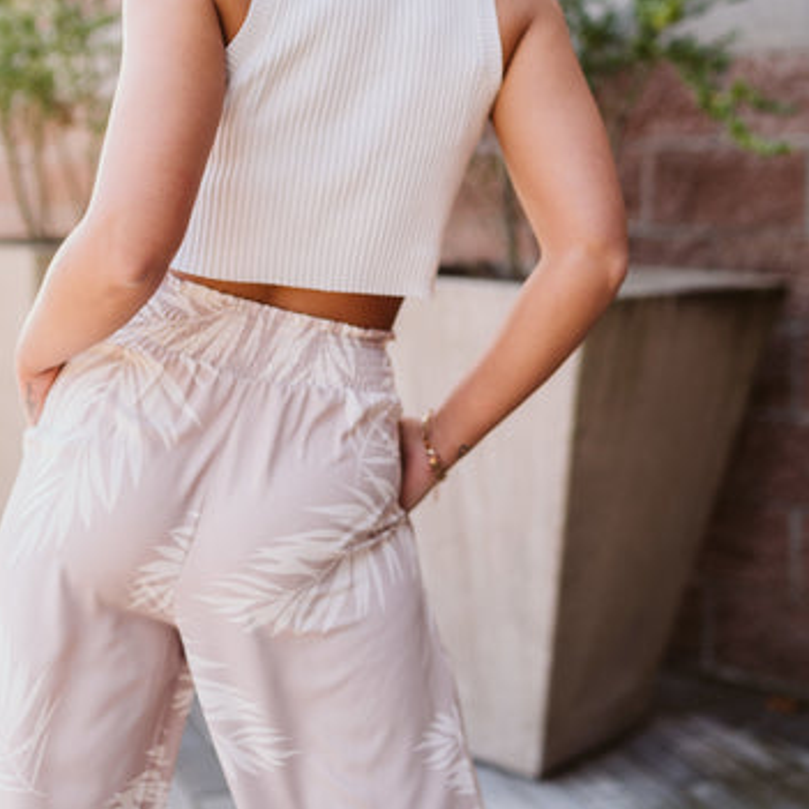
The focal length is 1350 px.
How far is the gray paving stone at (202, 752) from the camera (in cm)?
276.2
